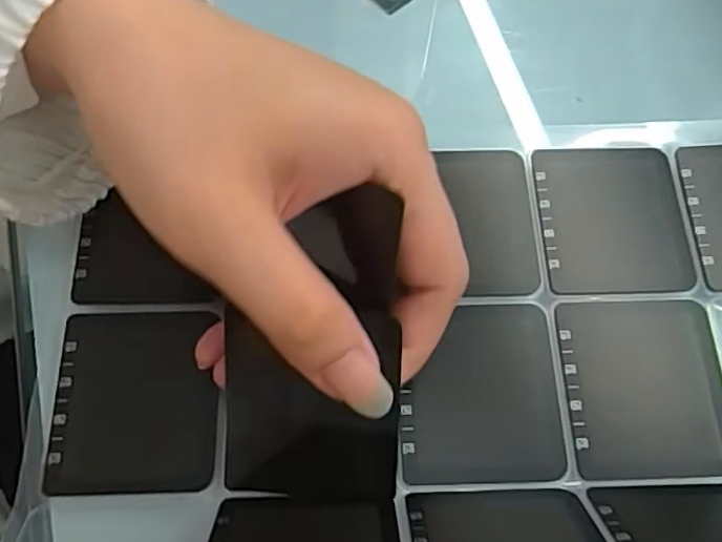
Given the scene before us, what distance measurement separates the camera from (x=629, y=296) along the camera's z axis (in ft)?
0.70

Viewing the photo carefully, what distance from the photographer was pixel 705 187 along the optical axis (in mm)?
228

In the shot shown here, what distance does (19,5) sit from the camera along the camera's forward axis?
0.481 ft

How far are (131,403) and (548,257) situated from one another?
144 mm

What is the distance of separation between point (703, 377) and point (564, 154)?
8.9 cm

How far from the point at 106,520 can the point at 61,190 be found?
10.9cm

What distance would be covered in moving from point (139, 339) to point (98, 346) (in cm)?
1.3

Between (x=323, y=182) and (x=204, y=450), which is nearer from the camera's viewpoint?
(x=323, y=182)

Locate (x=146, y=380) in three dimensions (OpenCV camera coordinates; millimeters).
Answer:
(-68, 35, 202)

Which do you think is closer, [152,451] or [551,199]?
[152,451]

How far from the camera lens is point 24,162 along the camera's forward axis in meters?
0.22

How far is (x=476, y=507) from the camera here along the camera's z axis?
0.18 metres

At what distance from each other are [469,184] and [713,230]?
85 millimetres

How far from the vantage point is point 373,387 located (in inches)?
6.48

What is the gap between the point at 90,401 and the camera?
0.20 metres

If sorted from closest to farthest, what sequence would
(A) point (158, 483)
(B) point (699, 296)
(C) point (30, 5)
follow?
(C) point (30, 5) → (A) point (158, 483) → (B) point (699, 296)

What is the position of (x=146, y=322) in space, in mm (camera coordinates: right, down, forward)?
(-70, 17, 207)

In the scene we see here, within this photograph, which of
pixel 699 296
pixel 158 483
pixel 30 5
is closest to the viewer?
pixel 30 5

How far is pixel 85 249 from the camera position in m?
0.22

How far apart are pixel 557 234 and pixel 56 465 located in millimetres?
177

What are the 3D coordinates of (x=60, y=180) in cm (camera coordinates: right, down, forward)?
(-10.5, -3.2, 22.2)

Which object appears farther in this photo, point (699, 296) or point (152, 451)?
point (699, 296)

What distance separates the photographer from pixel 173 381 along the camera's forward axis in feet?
0.66
